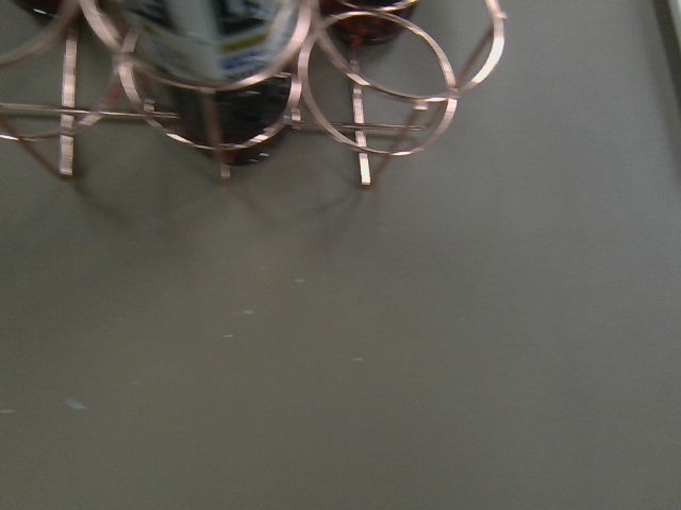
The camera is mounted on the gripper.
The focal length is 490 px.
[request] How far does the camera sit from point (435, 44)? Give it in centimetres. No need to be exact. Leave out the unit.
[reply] 35
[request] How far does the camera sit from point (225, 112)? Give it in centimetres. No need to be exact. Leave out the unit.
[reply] 24
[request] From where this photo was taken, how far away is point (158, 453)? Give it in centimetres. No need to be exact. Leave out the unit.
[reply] 27
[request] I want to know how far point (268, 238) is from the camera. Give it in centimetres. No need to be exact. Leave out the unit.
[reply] 31
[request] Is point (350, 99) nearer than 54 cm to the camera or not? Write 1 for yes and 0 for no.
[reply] 1
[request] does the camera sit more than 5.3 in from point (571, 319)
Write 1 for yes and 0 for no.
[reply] 1
